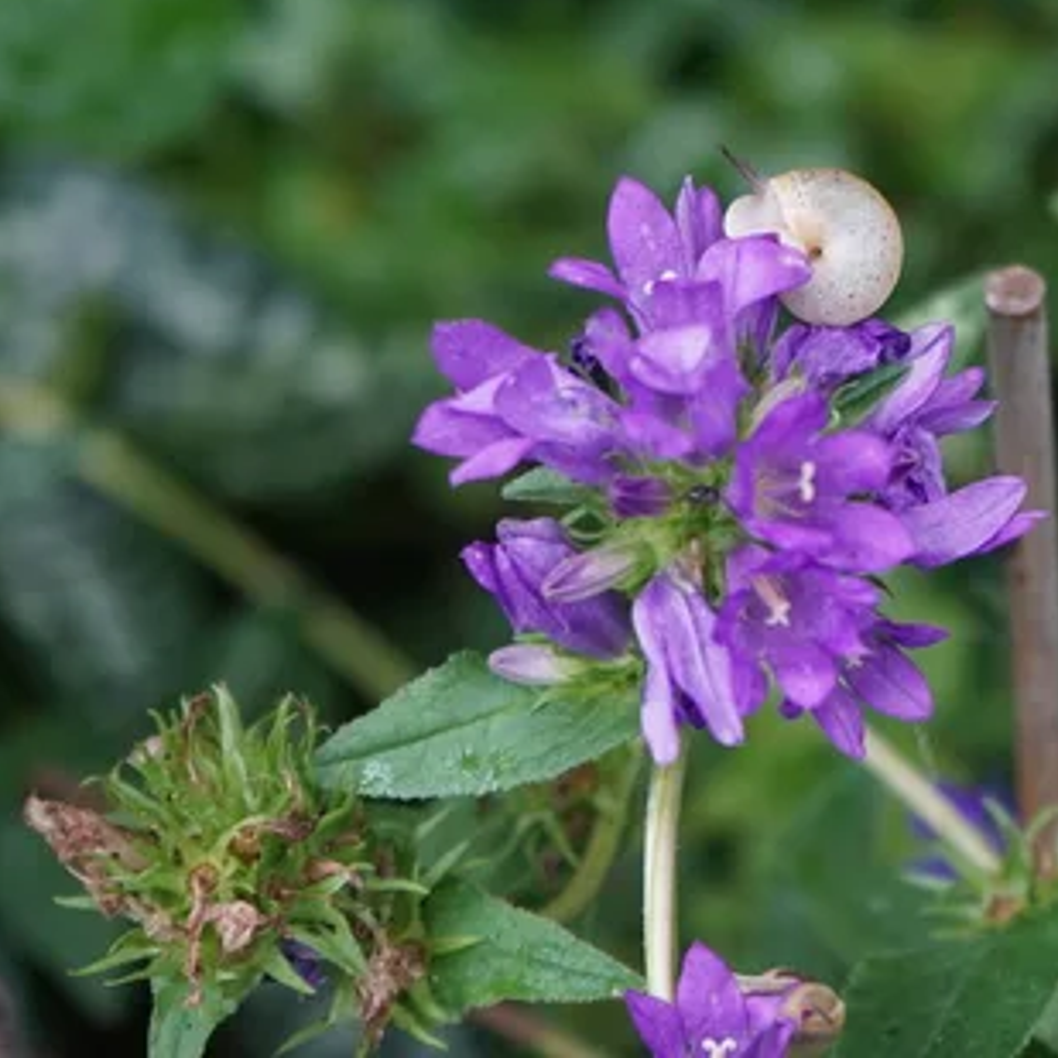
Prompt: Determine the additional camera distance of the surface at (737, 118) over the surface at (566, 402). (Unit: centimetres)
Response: 37.1 cm, approximately.

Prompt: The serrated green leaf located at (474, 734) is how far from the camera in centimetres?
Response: Somewhere near 32.0 cm.

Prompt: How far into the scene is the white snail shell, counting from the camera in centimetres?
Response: Approximately 31.6 cm.

